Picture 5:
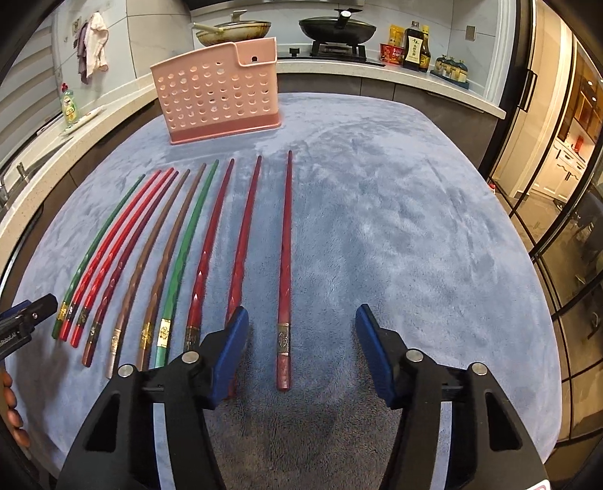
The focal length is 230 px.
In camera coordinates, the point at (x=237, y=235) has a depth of 18.2 cm.
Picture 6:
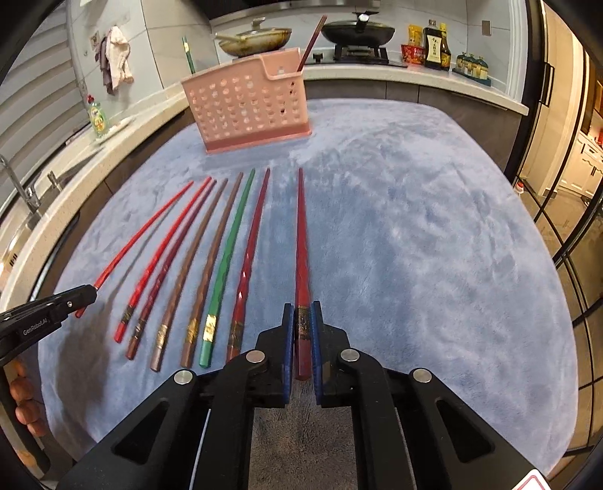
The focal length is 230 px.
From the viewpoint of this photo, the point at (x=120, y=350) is 15.1 cm away.
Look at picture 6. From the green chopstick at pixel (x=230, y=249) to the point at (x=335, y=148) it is 20.0 cm.
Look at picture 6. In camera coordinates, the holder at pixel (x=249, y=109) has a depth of 29.5 cm.
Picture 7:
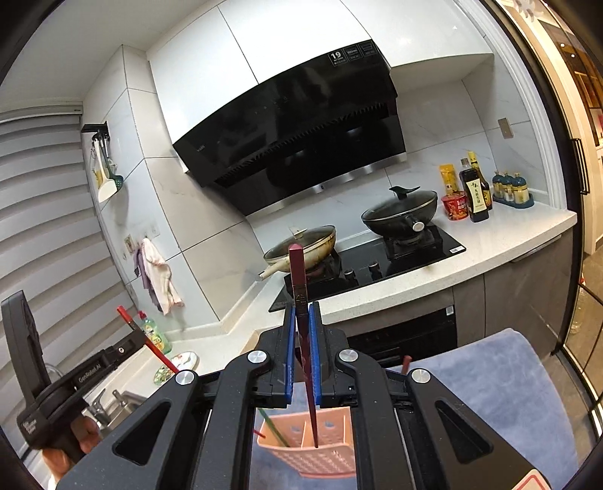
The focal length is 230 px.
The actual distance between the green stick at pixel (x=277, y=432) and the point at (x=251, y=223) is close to 114.9 cm.
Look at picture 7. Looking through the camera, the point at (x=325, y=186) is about 109.6 cm away.
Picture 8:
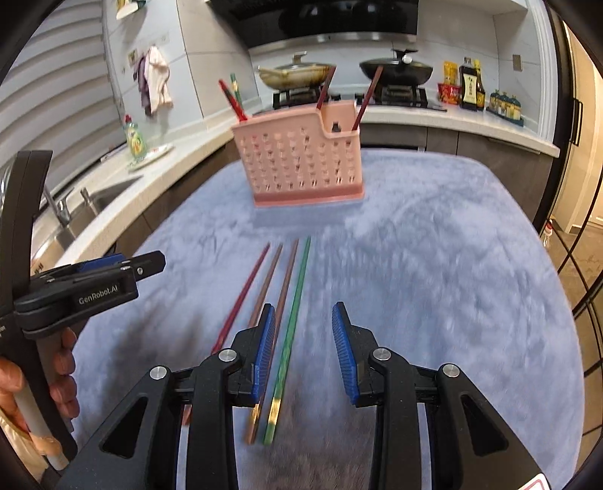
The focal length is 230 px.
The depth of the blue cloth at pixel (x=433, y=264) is 23.2 cm.
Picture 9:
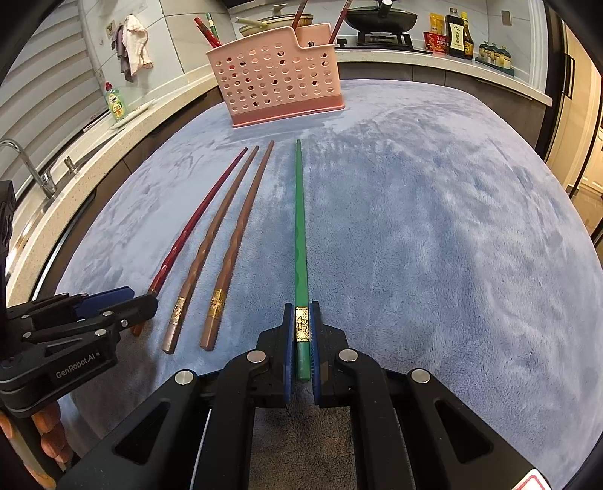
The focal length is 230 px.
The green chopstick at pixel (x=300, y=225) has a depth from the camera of 16.1 cm.
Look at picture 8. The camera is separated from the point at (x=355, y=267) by 25.2 cm.
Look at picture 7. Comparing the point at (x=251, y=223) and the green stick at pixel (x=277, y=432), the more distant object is the point at (x=251, y=223).
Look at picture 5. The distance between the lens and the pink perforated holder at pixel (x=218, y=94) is 25.6 cm.
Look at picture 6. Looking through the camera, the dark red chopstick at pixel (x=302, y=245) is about 19.2 cm away.
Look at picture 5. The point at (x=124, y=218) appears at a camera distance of 20.4 cm.
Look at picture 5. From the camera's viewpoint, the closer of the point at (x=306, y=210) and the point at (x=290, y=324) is the point at (x=290, y=324).
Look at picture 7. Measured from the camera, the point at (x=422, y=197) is 75.1 cm away.
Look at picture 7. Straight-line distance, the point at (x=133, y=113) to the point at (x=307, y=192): 90.8 cm.
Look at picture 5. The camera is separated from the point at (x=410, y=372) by 6.9 cm.
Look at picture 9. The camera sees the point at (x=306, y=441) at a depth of 8.4 cm.
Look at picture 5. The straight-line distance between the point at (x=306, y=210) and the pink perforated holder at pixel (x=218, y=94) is 23.0 cm.
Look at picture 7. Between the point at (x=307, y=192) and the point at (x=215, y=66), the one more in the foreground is the point at (x=215, y=66).
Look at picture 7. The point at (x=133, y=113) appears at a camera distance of 63.2 cm.
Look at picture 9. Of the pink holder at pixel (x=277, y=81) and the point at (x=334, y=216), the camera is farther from the pink holder at pixel (x=277, y=81).
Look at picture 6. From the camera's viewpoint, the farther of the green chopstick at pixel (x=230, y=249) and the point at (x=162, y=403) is the green chopstick at pixel (x=230, y=249).
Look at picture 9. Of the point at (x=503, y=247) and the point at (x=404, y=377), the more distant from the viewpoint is the point at (x=503, y=247).
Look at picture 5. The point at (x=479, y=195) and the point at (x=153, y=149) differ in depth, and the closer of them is the point at (x=479, y=195).
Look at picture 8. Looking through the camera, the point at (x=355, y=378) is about 7.0 cm away.
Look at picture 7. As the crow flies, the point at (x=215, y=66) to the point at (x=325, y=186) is 76.6 cm.
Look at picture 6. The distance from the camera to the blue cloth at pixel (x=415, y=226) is 19.3 cm.
